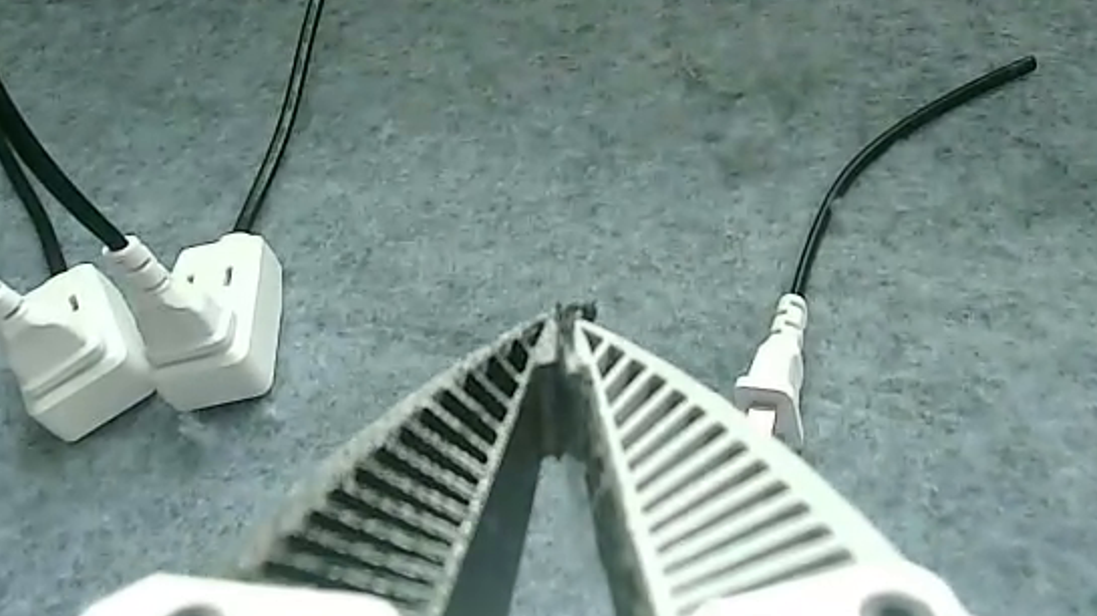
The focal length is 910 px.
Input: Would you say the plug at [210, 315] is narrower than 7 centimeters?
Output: yes
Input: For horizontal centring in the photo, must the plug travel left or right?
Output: right
